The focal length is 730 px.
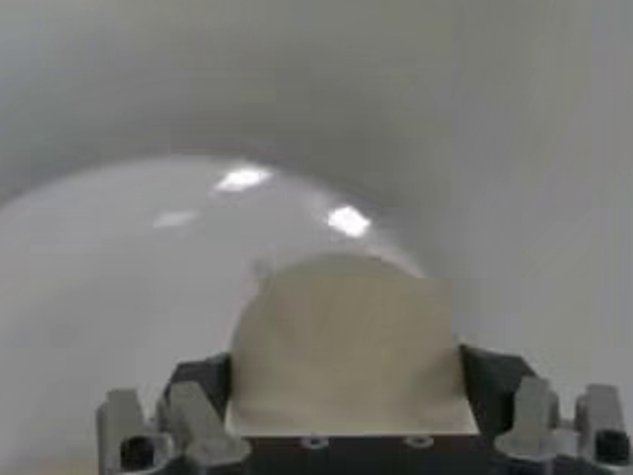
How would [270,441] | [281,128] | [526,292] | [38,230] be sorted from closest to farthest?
1. [270,441]
2. [38,230]
3. [281,128]
4. [526,292]

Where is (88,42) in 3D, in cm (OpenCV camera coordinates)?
(-11.1, -9.5, 35.0)

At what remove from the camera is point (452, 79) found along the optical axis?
404 millimetres

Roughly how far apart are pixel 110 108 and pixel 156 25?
0.048 m

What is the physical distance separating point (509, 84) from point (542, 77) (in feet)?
0.073

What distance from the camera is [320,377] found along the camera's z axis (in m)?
0.229

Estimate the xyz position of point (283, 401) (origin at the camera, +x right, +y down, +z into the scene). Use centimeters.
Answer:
(-1.0, 5.0, 22.7)

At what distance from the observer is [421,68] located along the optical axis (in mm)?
399

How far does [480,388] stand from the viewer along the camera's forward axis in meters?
0.214

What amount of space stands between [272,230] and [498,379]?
182mm

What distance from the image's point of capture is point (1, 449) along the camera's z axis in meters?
0.343

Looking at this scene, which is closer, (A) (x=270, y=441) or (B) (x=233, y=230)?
(A) (x=270, y=441)

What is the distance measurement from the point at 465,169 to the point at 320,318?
20.4cm

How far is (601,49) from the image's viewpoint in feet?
1.412

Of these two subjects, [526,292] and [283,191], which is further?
[526,292]

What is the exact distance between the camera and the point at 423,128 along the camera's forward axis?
15.78 inches

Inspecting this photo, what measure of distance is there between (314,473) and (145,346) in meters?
0.224

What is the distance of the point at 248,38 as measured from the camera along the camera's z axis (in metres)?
0.371

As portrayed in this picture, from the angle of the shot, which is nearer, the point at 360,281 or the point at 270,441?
the point at 270,441

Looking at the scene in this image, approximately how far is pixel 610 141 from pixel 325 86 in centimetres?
18.1

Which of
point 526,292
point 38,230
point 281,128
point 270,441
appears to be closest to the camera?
point 270,441

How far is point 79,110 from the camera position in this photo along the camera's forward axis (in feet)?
1.147

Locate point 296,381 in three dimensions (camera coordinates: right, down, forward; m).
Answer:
(-0.006, 0.045, 0.229)
